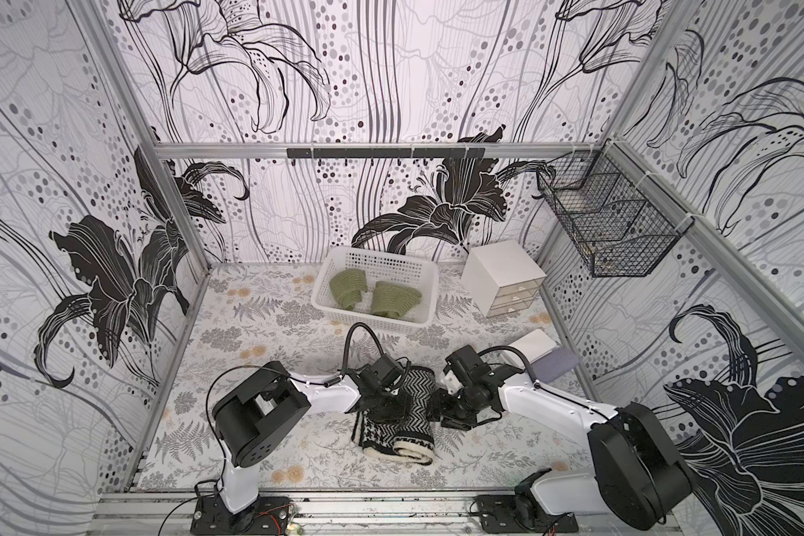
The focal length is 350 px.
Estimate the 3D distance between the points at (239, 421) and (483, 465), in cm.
60.1
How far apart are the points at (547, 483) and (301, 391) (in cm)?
46.8
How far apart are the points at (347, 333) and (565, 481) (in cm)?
46.2
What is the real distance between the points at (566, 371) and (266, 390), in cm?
82.1
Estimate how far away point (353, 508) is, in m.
0.775
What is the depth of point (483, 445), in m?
0.844
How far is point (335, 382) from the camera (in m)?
0.610
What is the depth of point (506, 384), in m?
0.623
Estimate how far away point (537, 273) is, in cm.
102.7
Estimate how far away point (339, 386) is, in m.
0.623
